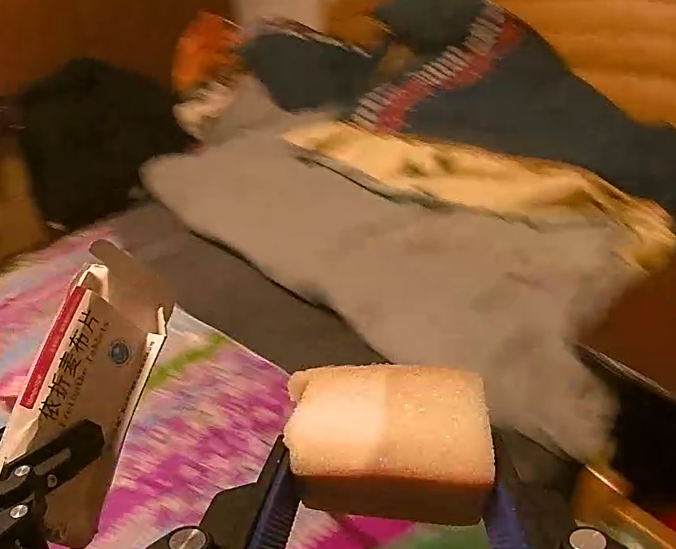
1. Determine whether point (x=190, y=418) is located at a distance greater than 30 cm from the camera.
Yes.
2. How distant is point (x=154, y=116) from point (x=190, y=418)? Answer in centimetres.
165.1 cm.
3. Camera-to-point (x=588, y=205) range? Answer in centimetres.
65.3 cm.
4. What's the 3D distance point (x=597, y=153) to point (x=588, y=205)? Answer in centimetres.
10.1 cm.
5. In this picture, how far from the camera is point (x=383, y=227)? Answer in centimetres.
77.8 cm.
6. Estimate depth: point (x=597, y=153). Answer in centimetres.
68.0 cm.
